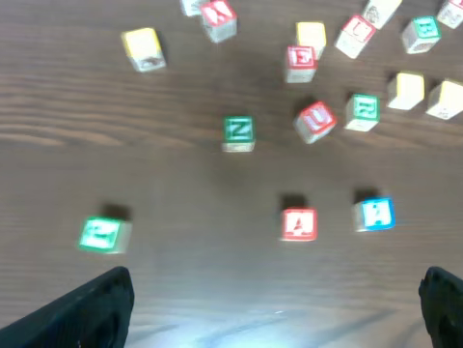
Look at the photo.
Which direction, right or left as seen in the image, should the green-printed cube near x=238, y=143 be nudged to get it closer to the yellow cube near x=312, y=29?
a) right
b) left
a
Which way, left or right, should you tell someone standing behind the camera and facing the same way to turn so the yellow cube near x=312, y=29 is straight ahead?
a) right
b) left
a
